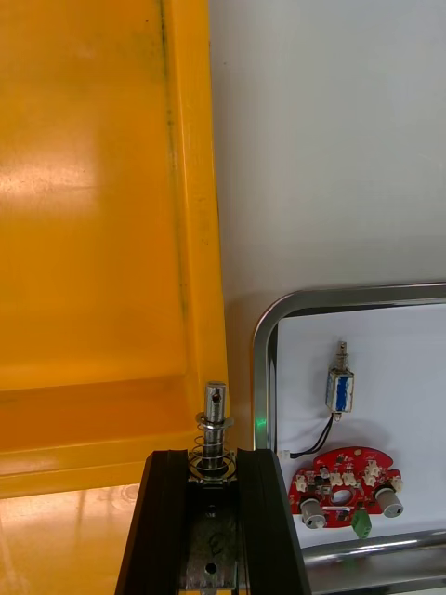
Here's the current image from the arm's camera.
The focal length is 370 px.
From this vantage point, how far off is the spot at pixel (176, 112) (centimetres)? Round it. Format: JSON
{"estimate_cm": 18}
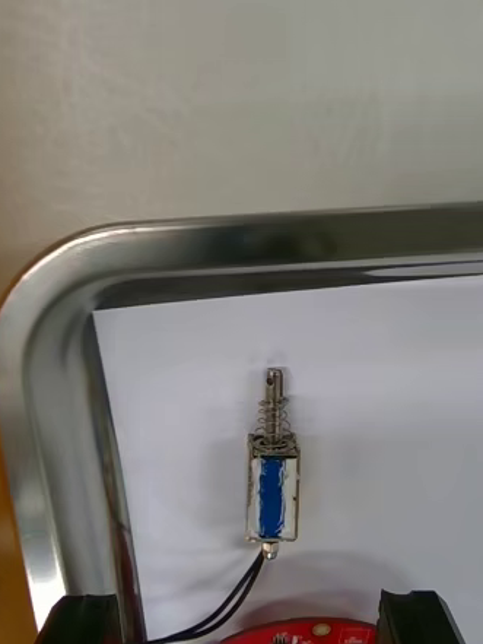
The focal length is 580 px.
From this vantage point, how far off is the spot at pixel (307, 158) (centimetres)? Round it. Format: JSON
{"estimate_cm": 16}
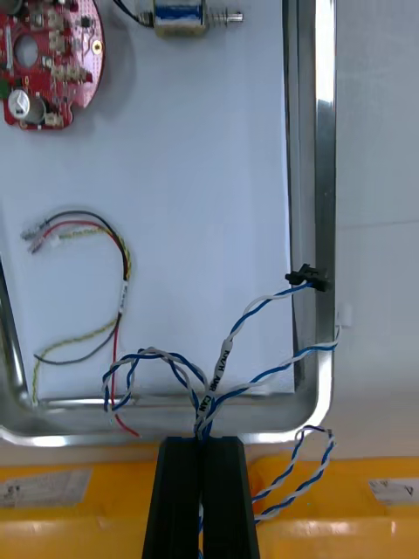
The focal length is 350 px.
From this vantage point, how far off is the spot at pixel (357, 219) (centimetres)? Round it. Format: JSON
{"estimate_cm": 23}
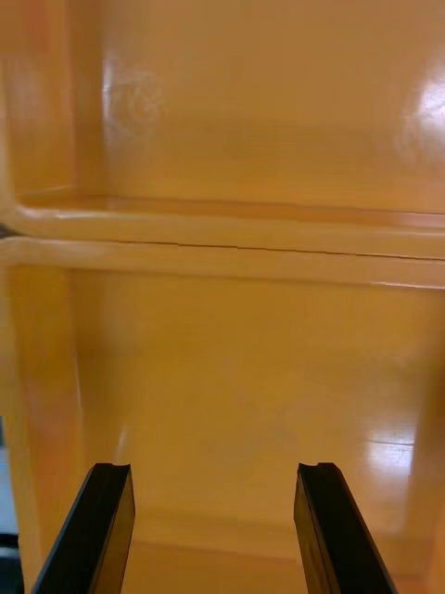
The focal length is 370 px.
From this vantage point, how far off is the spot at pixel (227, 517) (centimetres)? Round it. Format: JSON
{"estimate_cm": 32}
